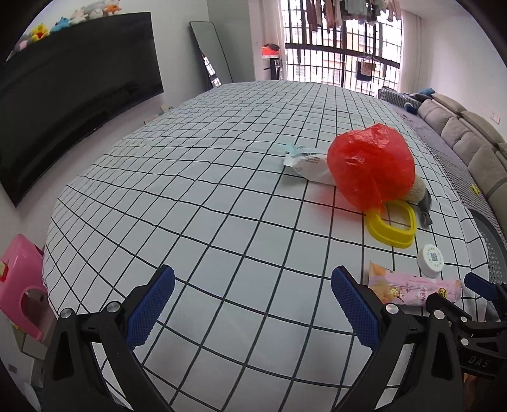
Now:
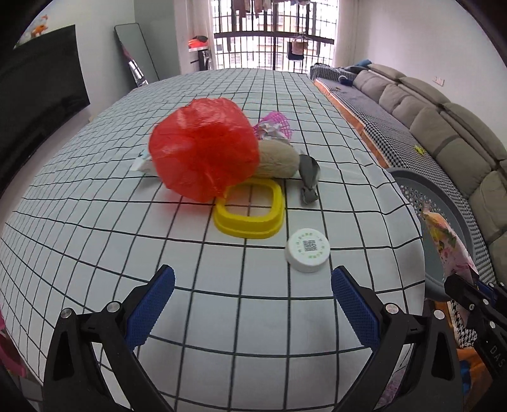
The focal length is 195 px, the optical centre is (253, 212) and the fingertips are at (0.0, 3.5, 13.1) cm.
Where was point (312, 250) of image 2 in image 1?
[436, 260]
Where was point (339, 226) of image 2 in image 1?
[443, 246]
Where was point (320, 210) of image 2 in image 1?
[432, 232]
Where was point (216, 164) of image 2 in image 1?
[382, 182]
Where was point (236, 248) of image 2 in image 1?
[387, 253]
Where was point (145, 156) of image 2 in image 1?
[295, 155]
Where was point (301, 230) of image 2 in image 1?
[427, 245]
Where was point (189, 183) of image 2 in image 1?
[359, 193]
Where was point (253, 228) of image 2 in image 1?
[400, 239]
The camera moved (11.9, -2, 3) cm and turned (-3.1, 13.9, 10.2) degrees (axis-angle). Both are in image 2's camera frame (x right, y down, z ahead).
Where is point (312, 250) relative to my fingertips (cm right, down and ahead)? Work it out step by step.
In image 1: (436, 260)
Lens distortion: too large to triangulate
Depth by eye ~ 15.6 cm
Right of the camera ~ 5.0 cm
Down from the camera ~ 3.2 cm
Offset = (right, down, depth) - fingertips = (5.0, 3.2, 15.6) - (0.0, 3.5, 13.1) = (5.0, -0.3, 2.5) cm
Between the fingers? no
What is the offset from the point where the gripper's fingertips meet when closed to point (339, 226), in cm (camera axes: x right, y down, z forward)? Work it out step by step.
In image 1: (443, 246)
Lens distortion: too large to triangulate
Depth by eye ~ 18.5 cm
Right of the camera ~ 8.7 cm
Down from the camera ~ 1.4 cm
Offset = (right, down, depth) - fingertips = (8.7, 1.4, 18.5) - (0.0, 3.5, 13.1) = (8.7, -2.1, 5.4) cm
Between the fingers? no
